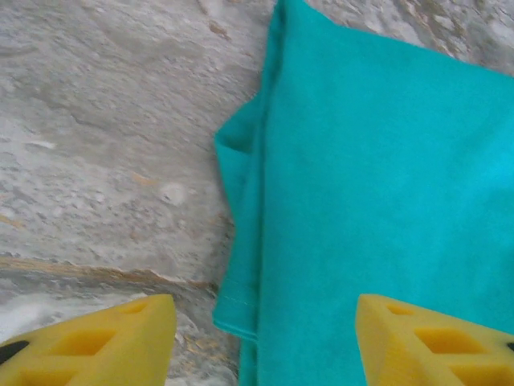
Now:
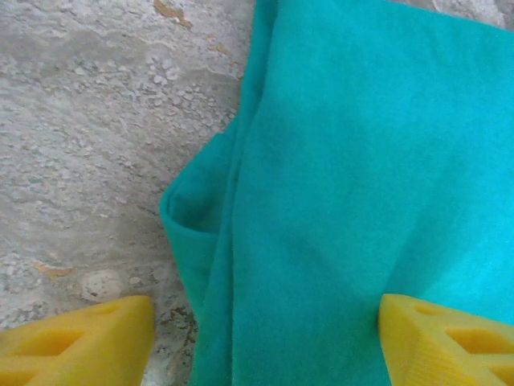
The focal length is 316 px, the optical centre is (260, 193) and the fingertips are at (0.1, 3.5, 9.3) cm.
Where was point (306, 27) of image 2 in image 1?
[302, 35]
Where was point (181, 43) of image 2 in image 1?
[224, 49]
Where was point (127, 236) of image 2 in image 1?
[188, 162]
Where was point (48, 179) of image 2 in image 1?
[143, 122]
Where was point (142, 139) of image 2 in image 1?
[200, 103]
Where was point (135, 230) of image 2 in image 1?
[193, 159]
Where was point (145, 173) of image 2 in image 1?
[201, 124]
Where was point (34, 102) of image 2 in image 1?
[139, 77]
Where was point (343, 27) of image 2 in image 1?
[322, 37]
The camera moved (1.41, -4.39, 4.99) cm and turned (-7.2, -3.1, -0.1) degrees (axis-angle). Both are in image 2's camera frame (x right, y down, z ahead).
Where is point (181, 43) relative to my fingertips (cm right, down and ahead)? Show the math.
Same point in image 1: (224, 49)
Lens distortion: small
Without the rotation = (224, 49) rotated by (7.2, 3.1, 0.1) degrees = (240, -1)
Shift in x = 240 − 181 = 59 px
Pixels from centre = 240 − 260 = -20 px
Depth = (focal length × move right − pixels from centre × move ahead) / shift = (316 × 1.41 − (-20) × 4.99) / 59 = (445.56 − (-99.8)) / 59 = 545.36 / 59 = 9.2 cm
Right of the camera = (x − centre x) × depth / focal length = (181 − 260) × 9.2 / 316 = -2.3 cm
Down from the camera = (y − centre y) × depth / focal length = (43 − 193) × 9.2 / 316 = -4.4 cm
Offset = (right, down, depth) − fingertips = (-2.3, -4.4, 9.2) − (0.1, 3.5, 9.3) = (-2.4, -7.9, -0.1) cm
Is that point where the fingertips would close? no
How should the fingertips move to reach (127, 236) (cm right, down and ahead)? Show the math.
Same point in image 1: (188, 162)
Lens distortion: small
Without the rotation = (188, 162) rotated by (7.2, 3.1, 0.1) degrees = (205, 122)
Shift in y = 122 − 236 = -114 px
Pixels from centre = 122 − 193 = -71 px
Depth = (focal length × move down − pixels from centre × move ahead) / shift = (316 × (-4.39) − (-71) × 4.99) / (-114) = (-1387.24 − (-354.29)) / (-114) = -1032.95 / (-114) = 9.1 cm
Right of the camera = (x − centre x) × depth / focal length = (127 − 260) × 9.1 / 316 = -3.8 cm
Down from the camera = (y − centre y) × depth / focal length = (236 − 193) × 9.1 / 316 = 1.2 cm
Offset = (right, down, depth) − fingertips = (-3.8, 1.2, 9.1) − (0.1, 3.5, 9.3) = (-3.9, -2.3, -0.2) cm
Is that point where the fingertips would close? no
